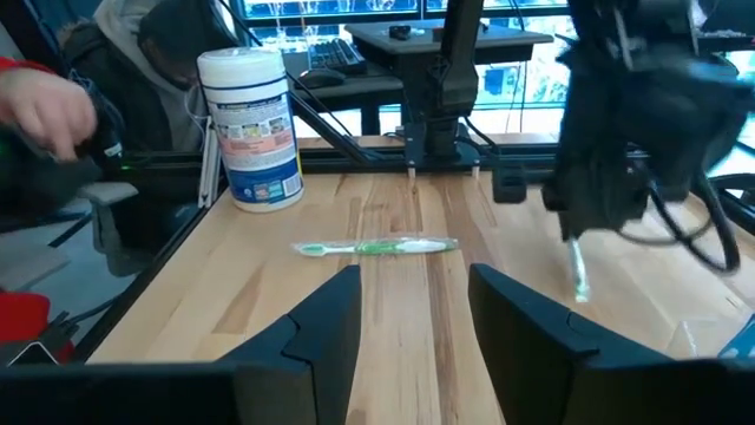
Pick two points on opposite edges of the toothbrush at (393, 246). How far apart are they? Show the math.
Real size ≈ 19.4 cm
Opposite edges: (299, 250), (457, 244)
Size in pixels = √((457 - 299)² + (250 - 244)²) = 158 px
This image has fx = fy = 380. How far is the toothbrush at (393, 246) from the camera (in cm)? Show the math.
Distance = focal length · real size / size in pixels = 380 · 19.4 / 158 = 46.7 cm
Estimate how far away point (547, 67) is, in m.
3.06
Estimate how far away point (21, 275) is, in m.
0.76
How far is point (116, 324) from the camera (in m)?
0.38
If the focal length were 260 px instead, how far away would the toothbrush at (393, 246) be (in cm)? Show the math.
Distance = focal length · real size / size in pixels = 260 · 19.4 / 158 = 31.9 cm
